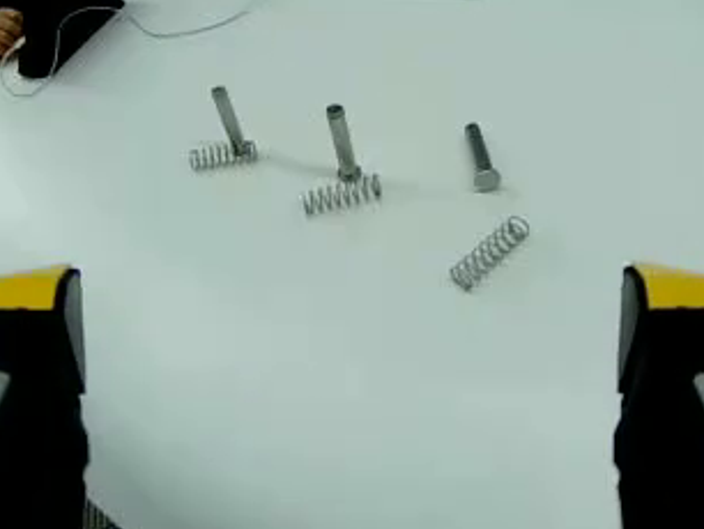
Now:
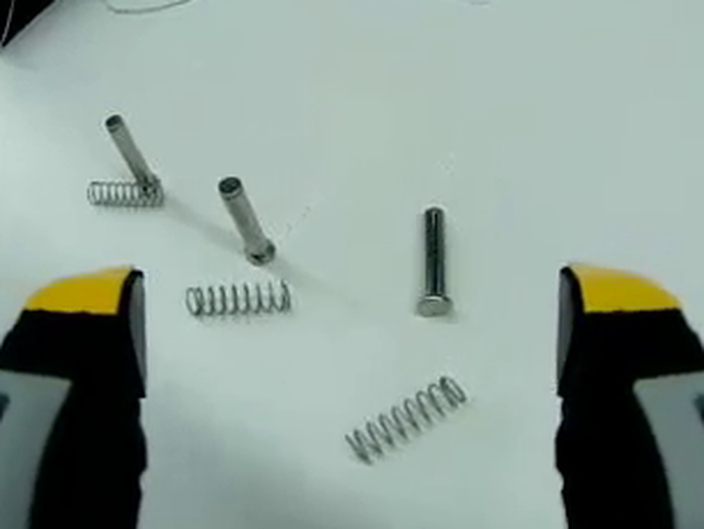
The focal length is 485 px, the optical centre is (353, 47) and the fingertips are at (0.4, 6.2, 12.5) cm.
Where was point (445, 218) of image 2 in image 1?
[481, 129]
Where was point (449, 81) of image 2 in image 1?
[463, 51]
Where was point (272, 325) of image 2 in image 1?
[368, 212]
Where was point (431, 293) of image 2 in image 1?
[483, 170]
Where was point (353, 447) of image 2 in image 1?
[455, 279]
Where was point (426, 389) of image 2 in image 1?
[500, 227]
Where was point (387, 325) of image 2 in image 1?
[453, 200]
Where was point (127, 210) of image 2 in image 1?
[226, 169]
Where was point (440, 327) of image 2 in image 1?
[494, 197]
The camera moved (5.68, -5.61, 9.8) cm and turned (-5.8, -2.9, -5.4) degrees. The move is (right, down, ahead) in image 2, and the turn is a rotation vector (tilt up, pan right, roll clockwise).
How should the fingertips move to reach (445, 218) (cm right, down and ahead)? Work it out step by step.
Same point in image 1: (481, 129)
Lens distortion: small
Corrected for the turn = (481, 129) rotated by (5.8, 2.9, 5.4) degrees = (500, 93)
Shift in y = 93 - 218 = -125 px
Pixels from centre = 93 - 47 = 46 px
Depth = (focal length · move down - pixels from centre · move ahead) / shift = (485 · (-5.61) - 46 · 9.8) / (-125) = (-2720.85 - 450.8) / (-125) = -3171.65 / (-125) = 25.4 cm
Right of the camera ≈ 5.1 cm
Down from the camera ≈ 9.5 cm
From the fingertips = (right, down, depth) - fingertips = (5.1, 9.5, 25.4) - (0.4, 6.2, 12.5) = (4.7, 3.3, 12.9) cm
Would the fingertips close on that exact spot? no
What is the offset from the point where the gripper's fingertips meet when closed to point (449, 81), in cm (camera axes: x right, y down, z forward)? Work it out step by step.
Same point in image 1: (463, 51)
Lens distortion: small
Corrected for the turn = (463, 51) rotated by (5.8, 2.9, 5.4) degrees = (491, 13)
Shift in y = 13 - 81 = -68 px
Pixels from centre = 13 - 47 = -34 px
Depth = (focal length · move down - pixels from centre · move ahead) / shift = (485 · (-5.61) - (-34) · 9.8) / (-68) = (-2720.85 - (-333.2)) / (-68) = -2387.65 / (-68) = 35.1 cm
Right of the camera ≈ 7.1 cm
Down from the camera ≈ 2.5 cm
From the fingertips = (right, down, depth) - fingertips = (7.1, 2.5, 35.1) - (0.4, 6.2, 12.5) = (6.7, -3.7, 22.6) cm
Would the fingertips close on that exact spot? no
